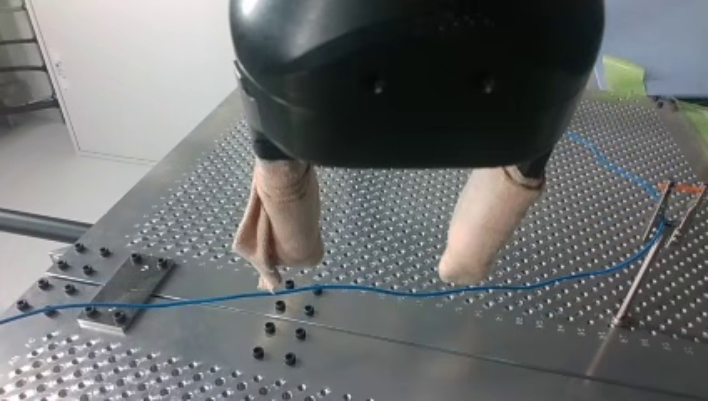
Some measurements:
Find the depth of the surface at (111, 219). 0.613 meters
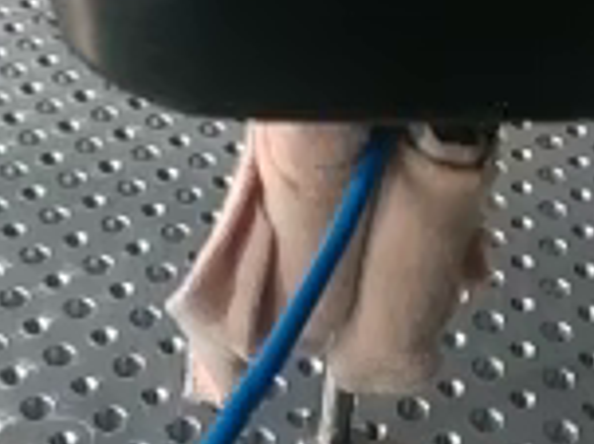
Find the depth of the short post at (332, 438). 0.301 meters
